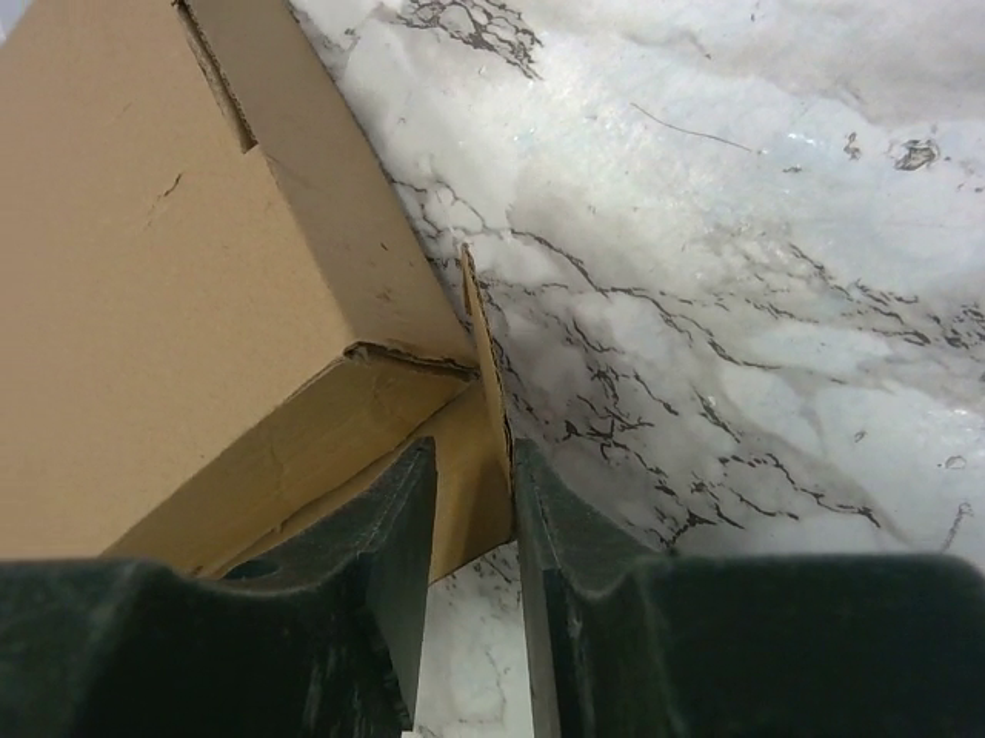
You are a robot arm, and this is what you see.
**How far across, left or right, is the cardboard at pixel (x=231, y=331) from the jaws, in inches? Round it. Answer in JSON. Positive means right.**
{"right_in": -2}

